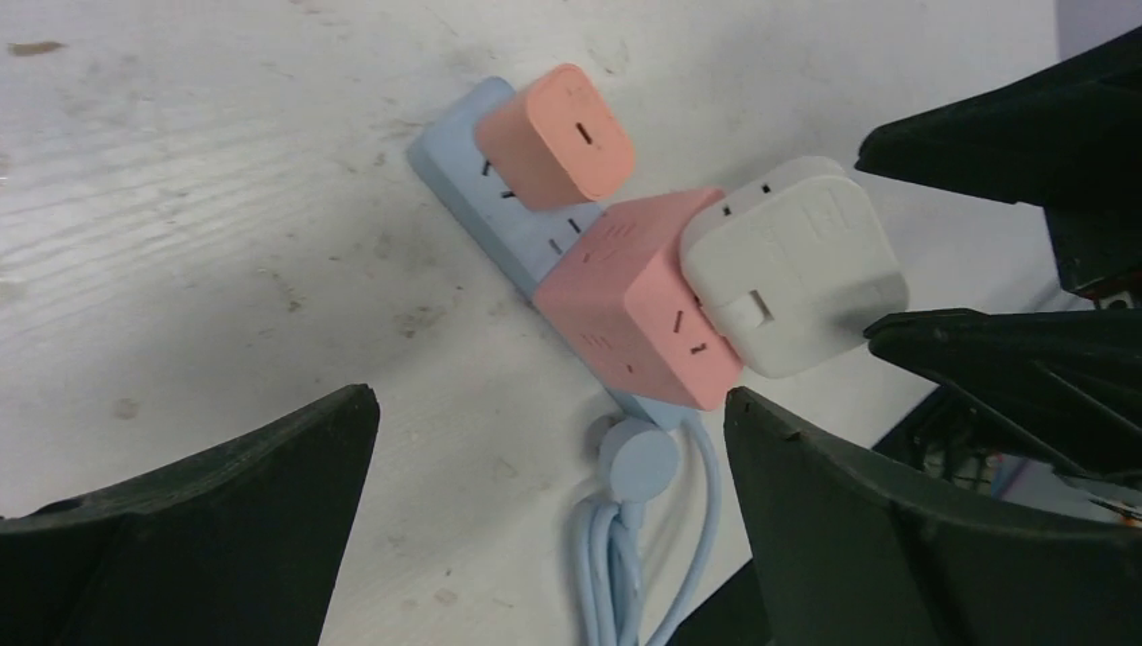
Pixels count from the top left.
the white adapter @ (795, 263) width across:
5.7 cm.
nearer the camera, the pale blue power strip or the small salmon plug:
The small salmon plug.
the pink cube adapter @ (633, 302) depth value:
18.6 cm.
